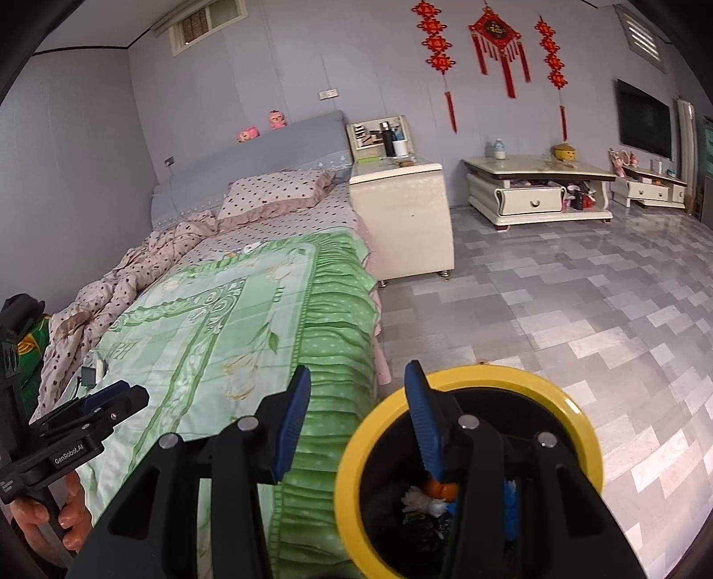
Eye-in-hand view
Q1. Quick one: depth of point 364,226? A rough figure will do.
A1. roughly 1.3 m

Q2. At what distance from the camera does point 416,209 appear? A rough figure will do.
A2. roughly 1.2 m

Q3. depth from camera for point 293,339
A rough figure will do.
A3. roughly 0.5 m

